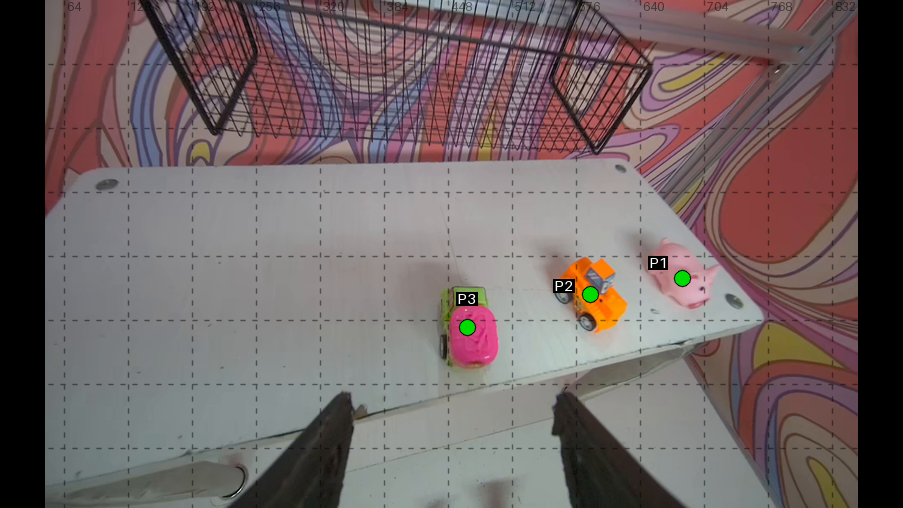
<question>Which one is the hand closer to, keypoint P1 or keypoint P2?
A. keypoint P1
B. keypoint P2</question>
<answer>B</answer>
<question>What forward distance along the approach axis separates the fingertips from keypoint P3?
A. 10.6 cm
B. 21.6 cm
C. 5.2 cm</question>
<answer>C</answer>
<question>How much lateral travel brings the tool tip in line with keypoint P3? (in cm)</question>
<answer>0.8 cm right</answer>
